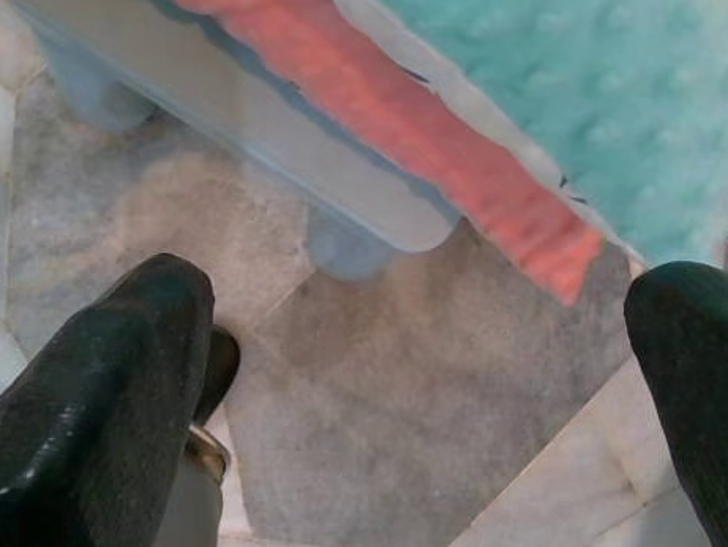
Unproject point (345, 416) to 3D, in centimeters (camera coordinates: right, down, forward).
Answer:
(-2.0, 14.5, 66.9)

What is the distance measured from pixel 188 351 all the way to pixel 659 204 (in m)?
0.18

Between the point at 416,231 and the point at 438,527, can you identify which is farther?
the point at 438,527

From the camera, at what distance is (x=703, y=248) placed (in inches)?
9.04

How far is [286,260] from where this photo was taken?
25.49 inches

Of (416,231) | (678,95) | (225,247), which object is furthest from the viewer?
(225,247)

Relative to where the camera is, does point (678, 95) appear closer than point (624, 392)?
Yes

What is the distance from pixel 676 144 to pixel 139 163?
52.2 cm

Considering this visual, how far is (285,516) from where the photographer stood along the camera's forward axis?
66.5 cm

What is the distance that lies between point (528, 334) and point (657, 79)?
0.53 m

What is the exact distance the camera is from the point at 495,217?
11.99 inches

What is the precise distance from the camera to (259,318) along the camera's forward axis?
64.6cm

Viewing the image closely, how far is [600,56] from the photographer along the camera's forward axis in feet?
0.63

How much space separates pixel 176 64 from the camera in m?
0.33

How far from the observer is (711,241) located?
22.9cm

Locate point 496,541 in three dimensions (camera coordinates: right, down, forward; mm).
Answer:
(144, 290, 716)

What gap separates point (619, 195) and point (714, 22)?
5.9cm

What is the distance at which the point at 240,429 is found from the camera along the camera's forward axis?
0.65m

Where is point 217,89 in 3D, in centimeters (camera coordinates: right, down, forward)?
(-7.7, -9.6, 33.3)

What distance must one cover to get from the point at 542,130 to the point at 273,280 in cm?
46.6

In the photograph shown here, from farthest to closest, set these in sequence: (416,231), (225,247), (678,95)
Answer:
(225,247) > (416,231) > (678,95)

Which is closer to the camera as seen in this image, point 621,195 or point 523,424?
point 621,195

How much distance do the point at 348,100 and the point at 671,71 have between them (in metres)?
0.13
